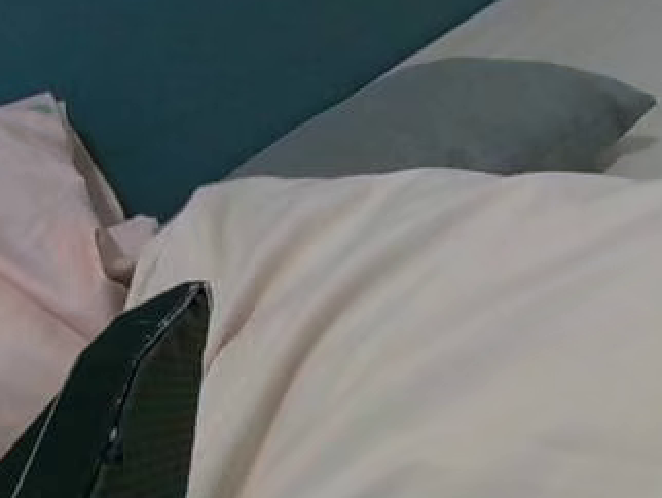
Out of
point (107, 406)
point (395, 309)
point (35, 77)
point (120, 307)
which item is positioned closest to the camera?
point (107, 406)

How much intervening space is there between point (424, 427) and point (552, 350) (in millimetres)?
49

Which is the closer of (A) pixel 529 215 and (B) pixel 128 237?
(A) pixel 529 215

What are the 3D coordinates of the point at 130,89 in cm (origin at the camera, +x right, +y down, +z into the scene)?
(-20.3, -16.3, 85.3)

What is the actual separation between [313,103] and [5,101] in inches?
12.81

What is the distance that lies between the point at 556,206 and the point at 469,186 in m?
0.053

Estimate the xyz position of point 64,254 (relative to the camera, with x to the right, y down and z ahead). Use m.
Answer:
(-0.180, 0.003, 0.580)

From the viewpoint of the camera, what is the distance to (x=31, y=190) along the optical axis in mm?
660

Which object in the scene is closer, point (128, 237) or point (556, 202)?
point (556, 202)

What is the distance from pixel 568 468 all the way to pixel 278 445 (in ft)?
0.347

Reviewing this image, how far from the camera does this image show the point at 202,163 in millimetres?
910

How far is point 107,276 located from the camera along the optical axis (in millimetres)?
560

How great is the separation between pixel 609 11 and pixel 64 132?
58.3cm

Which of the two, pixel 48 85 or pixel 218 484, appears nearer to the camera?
pixel 218 484

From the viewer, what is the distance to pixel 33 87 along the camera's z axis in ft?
2.665

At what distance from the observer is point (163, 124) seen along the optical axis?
0.878 meters

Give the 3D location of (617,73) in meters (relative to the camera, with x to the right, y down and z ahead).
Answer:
(0.280, -0.172, 0.784)

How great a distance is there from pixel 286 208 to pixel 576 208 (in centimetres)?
16.1

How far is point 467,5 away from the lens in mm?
1011

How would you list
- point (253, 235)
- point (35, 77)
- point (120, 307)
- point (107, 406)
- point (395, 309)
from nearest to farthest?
point (107, 406) → point (395, 309) → point (253, 235) → point (120, 307) → point (35, 77)

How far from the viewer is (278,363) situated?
0.328 metres

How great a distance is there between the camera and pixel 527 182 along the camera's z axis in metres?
0.354

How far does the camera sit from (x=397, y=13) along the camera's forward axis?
3.174 feet
